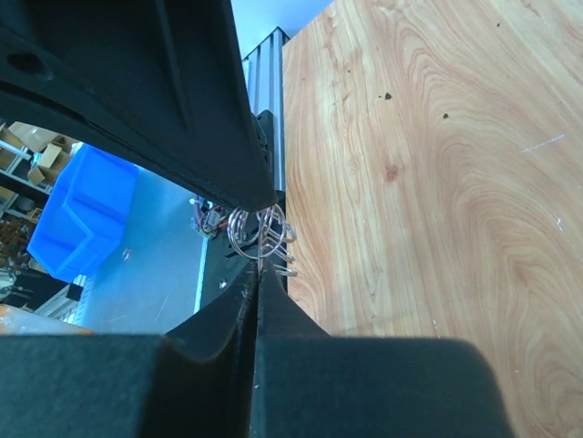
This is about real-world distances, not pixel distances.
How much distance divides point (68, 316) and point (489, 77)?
743 mm

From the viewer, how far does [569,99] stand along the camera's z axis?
24.3 cm

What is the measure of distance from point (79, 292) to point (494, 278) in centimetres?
70.8

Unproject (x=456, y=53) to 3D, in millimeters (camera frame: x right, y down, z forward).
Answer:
(137, -137, 328)

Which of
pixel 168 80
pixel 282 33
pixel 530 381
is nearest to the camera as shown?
pixel 168 80

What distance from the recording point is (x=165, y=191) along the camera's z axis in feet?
2.132

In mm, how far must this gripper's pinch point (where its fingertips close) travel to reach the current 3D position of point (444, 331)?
138

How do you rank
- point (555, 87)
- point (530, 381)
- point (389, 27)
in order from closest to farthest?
1. point (530, 381)
2. point (555, 87)
3. point (389, 27)

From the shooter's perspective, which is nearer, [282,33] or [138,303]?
[138,303]

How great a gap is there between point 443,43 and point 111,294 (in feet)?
1.841

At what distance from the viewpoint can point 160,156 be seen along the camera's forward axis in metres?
0.120

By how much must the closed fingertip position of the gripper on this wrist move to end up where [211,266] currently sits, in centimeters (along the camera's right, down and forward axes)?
(-7.7, 3.5, 28.7)

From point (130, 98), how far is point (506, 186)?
0.225 m

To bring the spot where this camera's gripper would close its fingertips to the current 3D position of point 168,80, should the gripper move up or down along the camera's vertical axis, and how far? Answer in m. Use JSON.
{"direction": "up", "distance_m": 0.060}

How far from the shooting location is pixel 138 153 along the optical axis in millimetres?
122

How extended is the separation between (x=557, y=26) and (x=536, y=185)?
126 mm

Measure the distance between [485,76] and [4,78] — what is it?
0.304m

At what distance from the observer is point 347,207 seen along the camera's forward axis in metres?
0.334

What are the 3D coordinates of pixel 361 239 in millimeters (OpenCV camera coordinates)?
(54, 16, 307)

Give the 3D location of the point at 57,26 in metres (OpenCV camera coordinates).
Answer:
(-0.058, -0.048, 0.094)

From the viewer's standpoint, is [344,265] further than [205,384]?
Yes

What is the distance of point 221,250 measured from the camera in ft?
1.420

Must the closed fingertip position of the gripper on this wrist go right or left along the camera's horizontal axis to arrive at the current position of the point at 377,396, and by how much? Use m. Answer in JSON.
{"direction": "right", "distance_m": 0.019}

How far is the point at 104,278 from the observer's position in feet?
2.179

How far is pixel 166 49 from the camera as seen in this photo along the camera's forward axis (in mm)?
113

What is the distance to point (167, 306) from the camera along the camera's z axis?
0.467m

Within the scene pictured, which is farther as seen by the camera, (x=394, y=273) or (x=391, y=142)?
(x=391, y=142)
